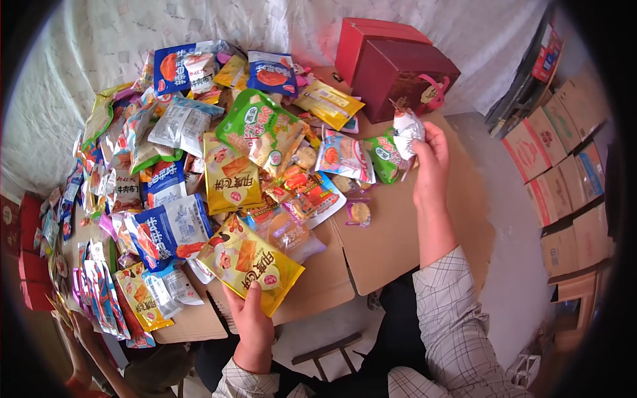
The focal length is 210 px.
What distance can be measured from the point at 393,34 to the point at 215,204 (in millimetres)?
589

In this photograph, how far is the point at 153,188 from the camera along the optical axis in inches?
12.57

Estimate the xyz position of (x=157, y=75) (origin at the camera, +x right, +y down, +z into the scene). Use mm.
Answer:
(-345, -261, 310)

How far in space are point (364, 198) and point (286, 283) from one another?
229mm

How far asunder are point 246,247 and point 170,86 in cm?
39.0

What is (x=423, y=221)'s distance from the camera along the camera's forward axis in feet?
0.958

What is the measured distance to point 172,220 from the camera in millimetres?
295

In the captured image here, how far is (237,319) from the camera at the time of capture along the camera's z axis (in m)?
0.254

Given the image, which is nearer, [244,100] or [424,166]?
[424,166]

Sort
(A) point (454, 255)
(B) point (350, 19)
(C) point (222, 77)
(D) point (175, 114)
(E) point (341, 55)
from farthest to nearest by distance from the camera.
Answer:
(E) point (341, 55)
(B) point (350, 19)
(C) point (222, 77)
(D) point (175, 114)
(A) point (454, 255)

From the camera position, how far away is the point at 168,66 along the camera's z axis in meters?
0.314

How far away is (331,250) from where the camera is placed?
38.2 centimetres

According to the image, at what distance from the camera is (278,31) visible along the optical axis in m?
0.407

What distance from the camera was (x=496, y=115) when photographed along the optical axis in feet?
3.613

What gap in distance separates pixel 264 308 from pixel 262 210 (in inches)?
7.10

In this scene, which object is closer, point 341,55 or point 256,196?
point 256,196

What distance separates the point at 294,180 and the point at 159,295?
359mm

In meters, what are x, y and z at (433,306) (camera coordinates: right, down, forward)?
(0.203, 0.190, 0.250)

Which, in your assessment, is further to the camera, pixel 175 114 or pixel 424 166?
pixel 175 114

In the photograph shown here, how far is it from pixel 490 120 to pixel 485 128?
126 mm

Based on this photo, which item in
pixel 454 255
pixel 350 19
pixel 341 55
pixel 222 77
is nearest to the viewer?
pixel 454 255

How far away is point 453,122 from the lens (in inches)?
45.96

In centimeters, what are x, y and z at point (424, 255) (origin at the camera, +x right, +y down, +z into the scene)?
(19.0, 10.7, 28.6)
